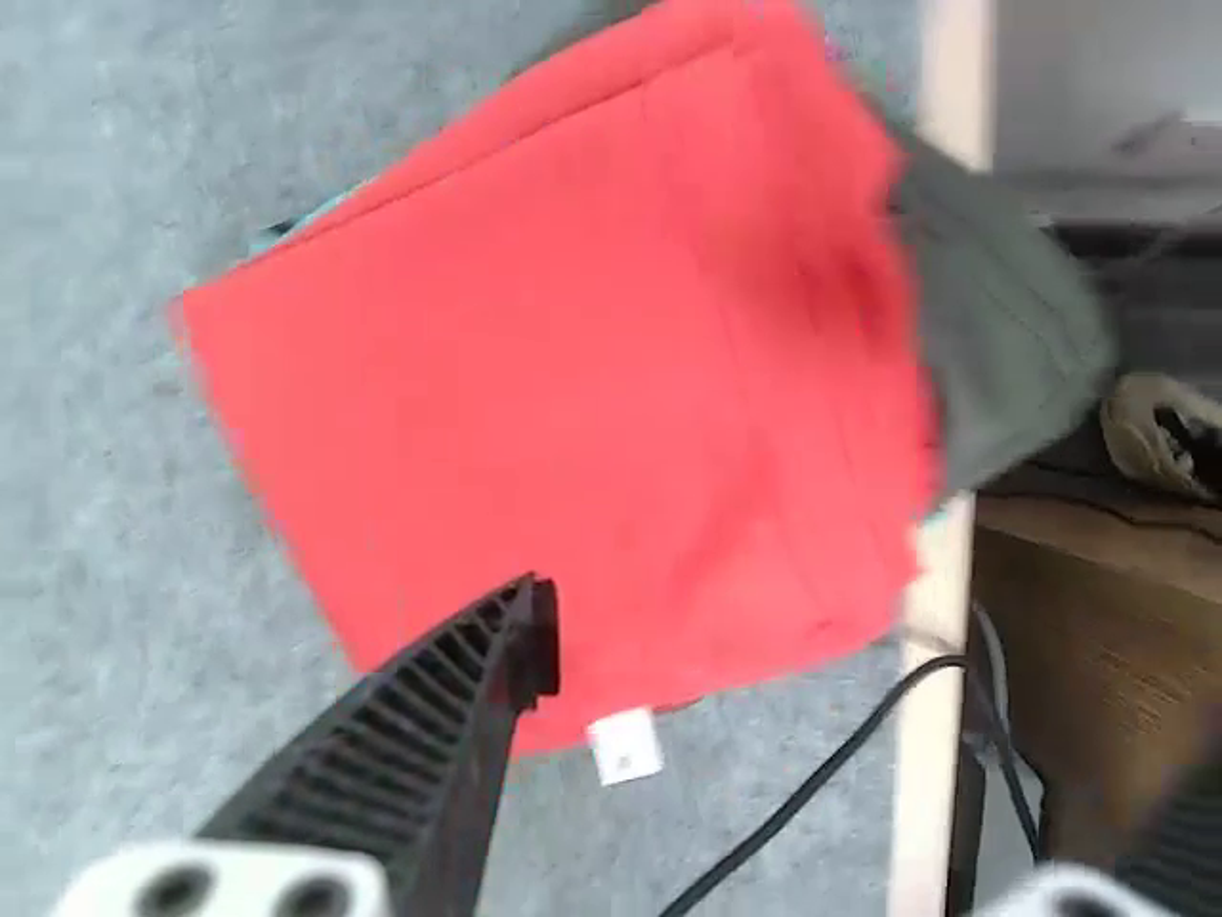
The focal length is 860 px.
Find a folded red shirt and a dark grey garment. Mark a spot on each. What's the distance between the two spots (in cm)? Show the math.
Folded red shirt: pixel (592, 383), depth ≈ 22.2 cm
Dark grey garment: pixel (993, 325), depth ≈ 22.3 cm
Gap in the image plane ≈ 10.4 cm
Depth gap = 22.3 - 22.2 = 0.1 cm
Total distance = √(gap in the image plane² + depth gap²) = √(10.4² + 0.1²) = 10.4 cm
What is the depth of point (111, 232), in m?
0.260
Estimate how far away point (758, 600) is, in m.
0.224
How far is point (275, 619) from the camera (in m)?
0.269
